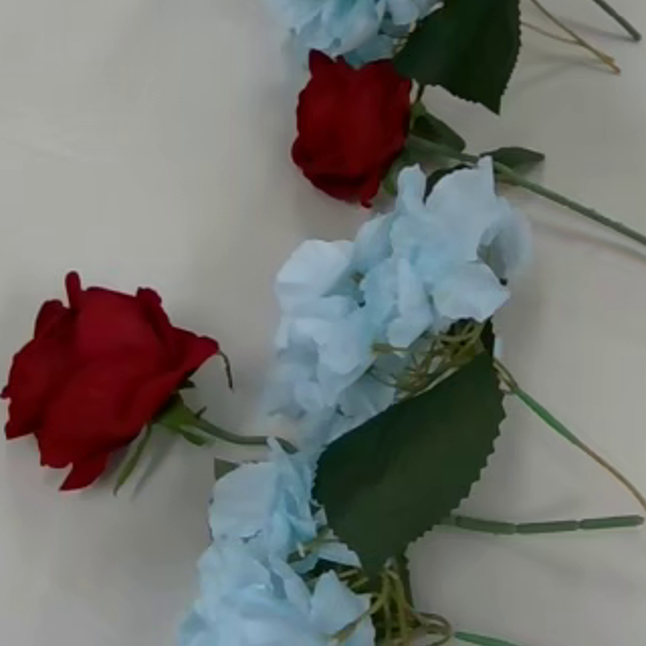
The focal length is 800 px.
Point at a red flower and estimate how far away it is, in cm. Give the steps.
Pixel: (83, 382)
Endpoints: (34, 434), (158, 296)
Size in pixels = sqrt((158 - 34)^2 + (434 - 296)^2) = 186 px
True size ≈ 7.7 cm
Depth = focal length * true size / size in pixels = 800 * 7.7 / 186 = 33.1 cm
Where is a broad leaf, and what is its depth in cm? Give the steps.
Pixel: (396, 477)
Endpoints: (331, 525), (501, 394)
Size in pixels = sqrt((501 - 331)^2 + (525 - 394)^2) = 215 px
True size ≈ 8.4 cm
Depth = focal length * true size / size in pixels = 800 * 8.4 / 215 = 31.3 cm
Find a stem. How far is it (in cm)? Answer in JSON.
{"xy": [471, 638], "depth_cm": 37.3}
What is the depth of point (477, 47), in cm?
43.6
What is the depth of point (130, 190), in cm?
43.1
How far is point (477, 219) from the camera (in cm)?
32.2
